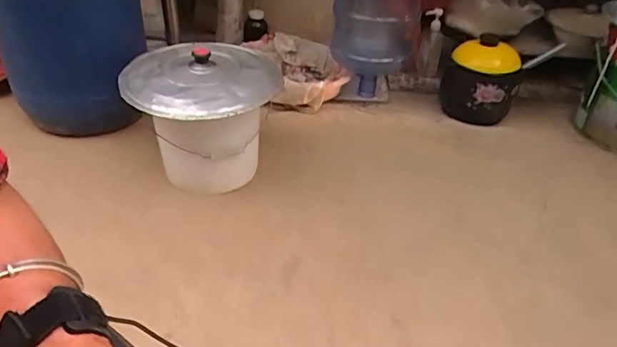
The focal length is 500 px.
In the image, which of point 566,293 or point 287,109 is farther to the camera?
point 287,109

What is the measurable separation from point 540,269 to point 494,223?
152mm

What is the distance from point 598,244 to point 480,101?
485 mm

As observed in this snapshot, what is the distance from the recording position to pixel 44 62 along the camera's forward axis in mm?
1204

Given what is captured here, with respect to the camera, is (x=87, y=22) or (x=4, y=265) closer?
(x=4, y=265)

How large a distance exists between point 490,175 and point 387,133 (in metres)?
0.340

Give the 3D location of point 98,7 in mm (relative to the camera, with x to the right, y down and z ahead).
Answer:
(-513, -405, 1218)

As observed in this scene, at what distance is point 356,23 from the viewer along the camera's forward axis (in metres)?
1.637

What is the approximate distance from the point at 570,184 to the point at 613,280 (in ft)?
0.894

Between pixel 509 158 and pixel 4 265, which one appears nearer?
pixel 4 265

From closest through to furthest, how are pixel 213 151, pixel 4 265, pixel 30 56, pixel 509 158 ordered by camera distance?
1. pixel 4 265
2. pixel 213 151
3. pixel 30 56
4. pixel 509 158

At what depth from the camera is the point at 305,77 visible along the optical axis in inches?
63.58

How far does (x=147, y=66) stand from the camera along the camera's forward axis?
114.5 centimetres

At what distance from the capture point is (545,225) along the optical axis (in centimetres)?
124.3

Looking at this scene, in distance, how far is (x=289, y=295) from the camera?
1.024 metres

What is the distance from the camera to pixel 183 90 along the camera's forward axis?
3.448 ft

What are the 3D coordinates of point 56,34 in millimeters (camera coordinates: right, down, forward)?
(-580, -319, 1147)

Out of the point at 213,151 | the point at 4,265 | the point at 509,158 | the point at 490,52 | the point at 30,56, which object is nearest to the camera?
the point at 4,265

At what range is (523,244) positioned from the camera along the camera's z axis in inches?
48.77

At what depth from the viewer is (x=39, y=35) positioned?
115.5cm

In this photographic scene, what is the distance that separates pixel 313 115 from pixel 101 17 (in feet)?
2.145

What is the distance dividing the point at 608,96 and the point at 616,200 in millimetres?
295

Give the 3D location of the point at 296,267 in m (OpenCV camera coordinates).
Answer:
(-0.025, 0.202, 1.072)
